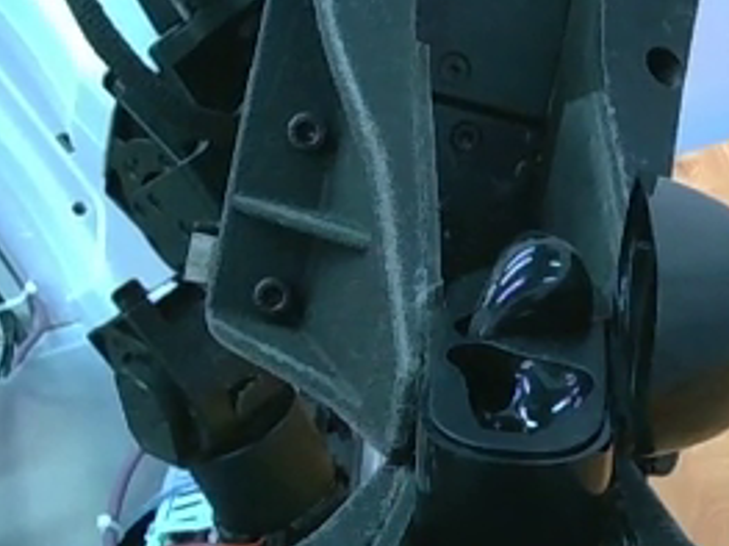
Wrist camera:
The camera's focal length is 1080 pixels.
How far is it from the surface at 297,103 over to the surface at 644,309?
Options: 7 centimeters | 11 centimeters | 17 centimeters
11 centimeters
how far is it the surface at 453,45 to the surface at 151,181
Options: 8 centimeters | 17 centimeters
17 centimeters
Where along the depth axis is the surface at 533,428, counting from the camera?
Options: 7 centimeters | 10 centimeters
10 centimeters
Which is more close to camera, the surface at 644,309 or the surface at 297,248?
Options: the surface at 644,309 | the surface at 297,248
the surface at 644,309
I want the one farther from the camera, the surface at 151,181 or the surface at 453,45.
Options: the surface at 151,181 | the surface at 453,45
the surface at 151,181
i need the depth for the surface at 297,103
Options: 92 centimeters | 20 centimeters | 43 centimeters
20 centimeters
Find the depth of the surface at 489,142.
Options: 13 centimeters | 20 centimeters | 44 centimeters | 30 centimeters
20 centimeters
